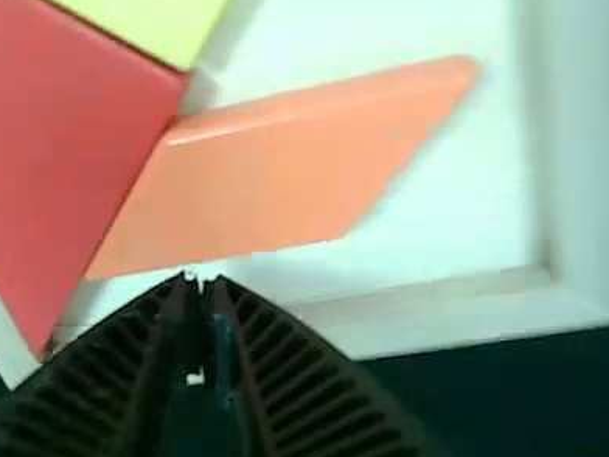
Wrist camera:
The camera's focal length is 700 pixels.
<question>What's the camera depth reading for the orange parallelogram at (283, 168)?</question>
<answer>12.5cm.</answer>
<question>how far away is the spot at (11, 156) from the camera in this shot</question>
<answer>12.4cm or so.</answer>
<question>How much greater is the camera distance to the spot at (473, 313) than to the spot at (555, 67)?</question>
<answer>Something like 2.2cm.</answer>
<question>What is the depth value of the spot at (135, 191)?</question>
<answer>Maybe 12.8cm.</answer>
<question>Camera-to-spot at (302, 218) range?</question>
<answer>It's roughly 13.0cm from the lens.</answer>
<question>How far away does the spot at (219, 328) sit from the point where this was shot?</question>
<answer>The spot at (219, 328) sits about 12.1cm away.</answer>
